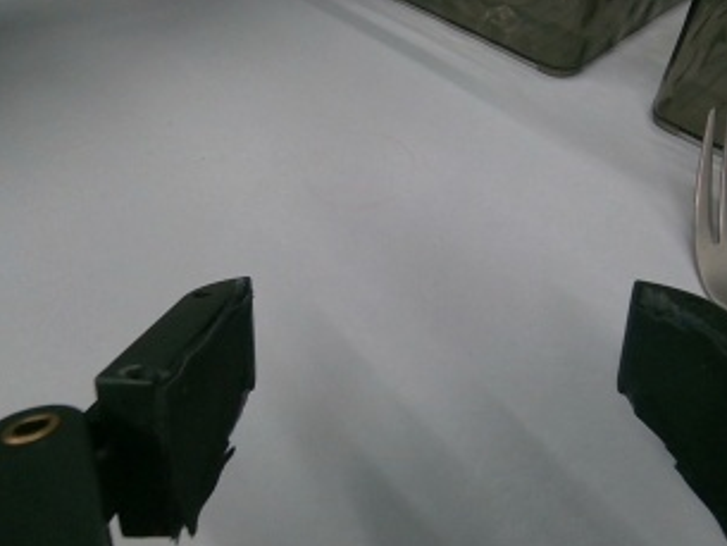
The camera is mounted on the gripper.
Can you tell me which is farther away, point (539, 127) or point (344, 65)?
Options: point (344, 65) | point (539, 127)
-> point (344, 65)
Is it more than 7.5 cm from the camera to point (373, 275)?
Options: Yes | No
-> Yes
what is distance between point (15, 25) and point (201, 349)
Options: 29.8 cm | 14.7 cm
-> 29.8 cm
